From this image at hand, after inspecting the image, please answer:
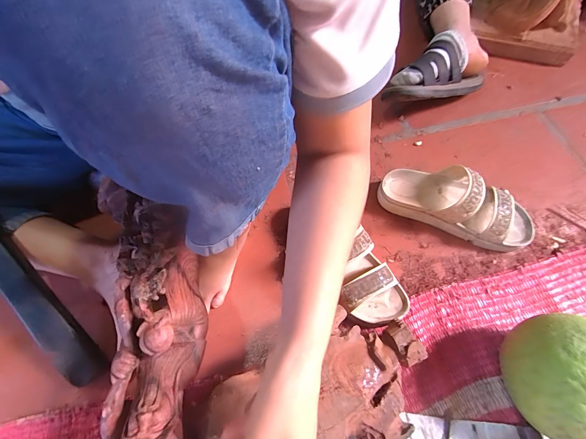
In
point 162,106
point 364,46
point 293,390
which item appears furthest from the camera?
point 293,390

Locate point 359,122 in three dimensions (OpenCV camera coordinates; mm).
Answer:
(61, -89, 265)

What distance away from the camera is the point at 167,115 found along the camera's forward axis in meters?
0.11

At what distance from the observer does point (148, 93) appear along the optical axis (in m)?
0.10

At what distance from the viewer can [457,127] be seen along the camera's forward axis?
1.950 ft

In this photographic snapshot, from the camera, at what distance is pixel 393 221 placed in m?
0.49

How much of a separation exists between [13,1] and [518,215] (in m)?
0.57

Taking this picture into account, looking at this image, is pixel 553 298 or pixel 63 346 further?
pixel 553 298

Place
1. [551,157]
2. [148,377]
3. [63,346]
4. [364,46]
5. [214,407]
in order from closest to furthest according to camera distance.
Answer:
[364,46]
[148,377]
[214,407]
[63,346]
[551,157]

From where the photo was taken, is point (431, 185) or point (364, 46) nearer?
point (364, 46)

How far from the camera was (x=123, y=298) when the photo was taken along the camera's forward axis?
0.31m

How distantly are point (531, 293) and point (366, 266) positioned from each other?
239mm

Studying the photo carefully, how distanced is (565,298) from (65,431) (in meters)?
0.70

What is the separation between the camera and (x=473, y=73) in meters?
0.59

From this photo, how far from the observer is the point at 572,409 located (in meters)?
0.27

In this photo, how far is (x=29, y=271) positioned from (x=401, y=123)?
0.68 meters

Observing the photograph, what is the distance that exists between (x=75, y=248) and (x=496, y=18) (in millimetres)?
954

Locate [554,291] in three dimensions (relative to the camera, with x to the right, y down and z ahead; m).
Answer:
(0.378, 0.104, 0.418)

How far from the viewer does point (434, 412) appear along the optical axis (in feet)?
1.19

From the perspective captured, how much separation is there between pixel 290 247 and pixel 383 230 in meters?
0.25

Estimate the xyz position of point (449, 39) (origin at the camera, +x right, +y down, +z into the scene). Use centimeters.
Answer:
(29.2, -33.8, 54.1)

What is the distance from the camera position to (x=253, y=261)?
47.4 cm

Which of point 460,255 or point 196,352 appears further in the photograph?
point 460,255
